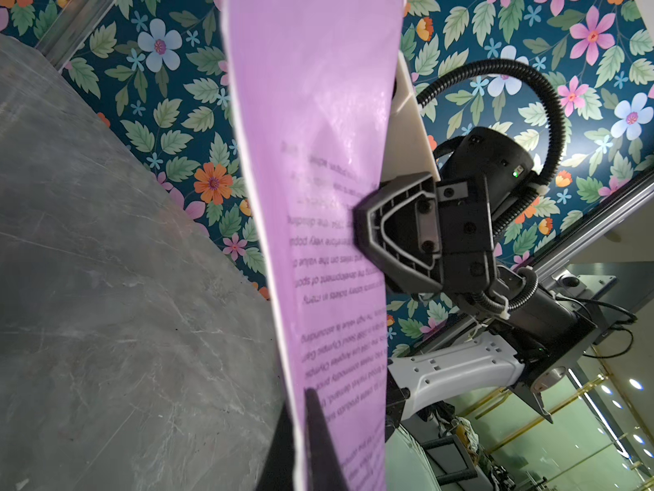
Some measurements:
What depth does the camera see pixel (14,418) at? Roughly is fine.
That's 16 centimeters.
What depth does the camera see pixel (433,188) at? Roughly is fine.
That's 16 centimeters.
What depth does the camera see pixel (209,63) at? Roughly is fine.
That's 53 centimeters.
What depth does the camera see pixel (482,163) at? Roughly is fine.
That's 22 centimeters.
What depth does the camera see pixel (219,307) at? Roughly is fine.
That's 45 centimeters.
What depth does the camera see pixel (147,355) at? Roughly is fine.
That's 27 centimeters.
